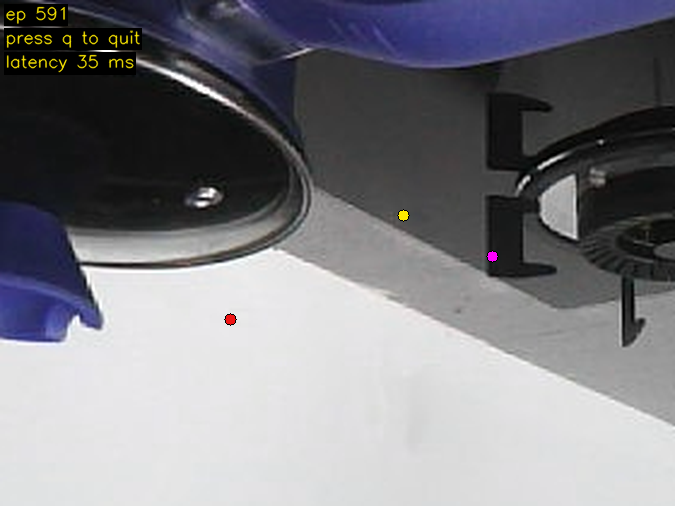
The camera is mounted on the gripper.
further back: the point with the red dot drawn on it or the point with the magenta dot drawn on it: The point with the red dot drawn on it.
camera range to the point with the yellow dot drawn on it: 74.5 centimetres.
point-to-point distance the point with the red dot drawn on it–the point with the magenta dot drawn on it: 19.1 centimetres.
